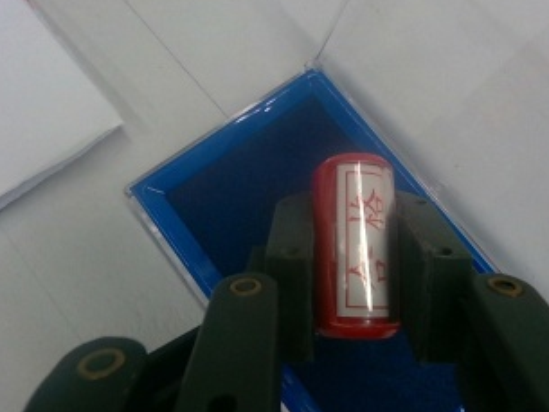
Input: is the camera less than 36 mm away from pixel <458, 348>
(Y/N)
Output: N
Input: the camera and pixel <251, 310> more than 130 mm apart? (Y/N)
Output: N
Input: what depth is pixel <240, 301> at
Output: Close to 68 mm.
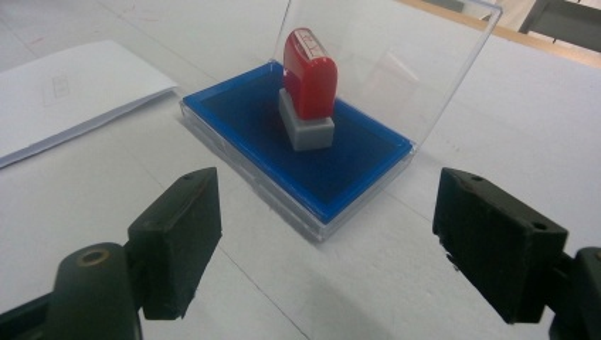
Input: is the camera less than 250 mm away from pixel <281, 143>
(Y/N)
Output: Y
Input: the camera and pixel <92, 20> more than 200 mm apart? (Y/N)
Output: Y
Input: what depth is pixel <46, 92> at
Output: Close to 219 mm.
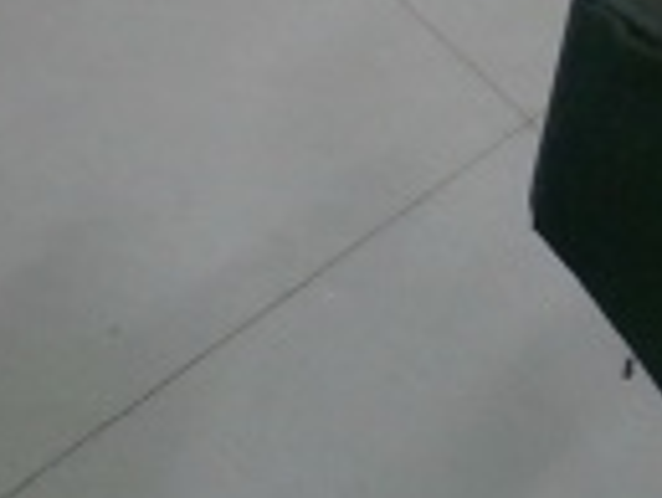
Input: is the camera less than 340 mm away from pixel <284, 218>
(Y/N)
Output: Y
Input: the camera and pixel <500, 274> more than 63 mm apart? (Y/N)
Output: Y
Input: what depth is pixel <79, 331> at
Output: Close to 133 mm.
